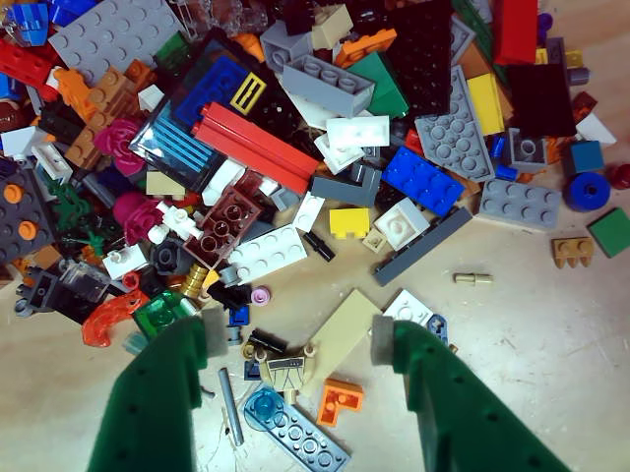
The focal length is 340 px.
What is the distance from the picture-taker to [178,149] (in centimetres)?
20.5

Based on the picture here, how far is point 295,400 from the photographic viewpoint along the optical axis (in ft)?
0.784

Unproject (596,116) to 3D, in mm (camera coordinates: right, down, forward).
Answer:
(183, -81, 219)

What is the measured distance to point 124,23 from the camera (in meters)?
0.212

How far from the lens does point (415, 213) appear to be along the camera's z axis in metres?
0.217

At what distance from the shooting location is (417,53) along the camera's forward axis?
203 millimetres

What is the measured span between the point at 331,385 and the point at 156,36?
253mm

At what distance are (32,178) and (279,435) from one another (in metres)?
0.245

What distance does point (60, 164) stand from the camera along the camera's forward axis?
0.230m

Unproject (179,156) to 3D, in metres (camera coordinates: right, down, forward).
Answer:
(-0.080, -0.050, 0.206)

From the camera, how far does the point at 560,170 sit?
22.5cm

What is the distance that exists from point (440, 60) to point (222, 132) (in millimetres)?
134

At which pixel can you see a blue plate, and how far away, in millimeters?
(294, 433), 237 millimeters

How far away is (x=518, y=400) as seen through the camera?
228mm

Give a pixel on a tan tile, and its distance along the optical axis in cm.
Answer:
(341, 334), 23.4 cm

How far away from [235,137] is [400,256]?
0.415 ft
